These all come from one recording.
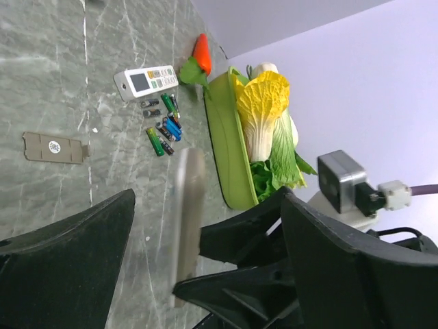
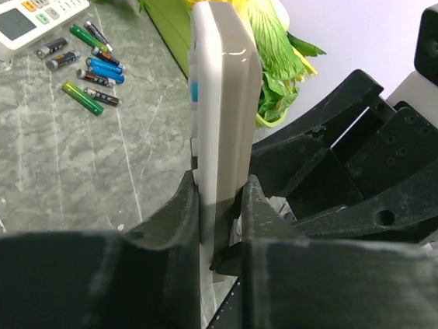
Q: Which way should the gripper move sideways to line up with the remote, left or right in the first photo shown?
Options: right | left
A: left
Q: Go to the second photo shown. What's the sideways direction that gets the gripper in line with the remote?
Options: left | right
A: left
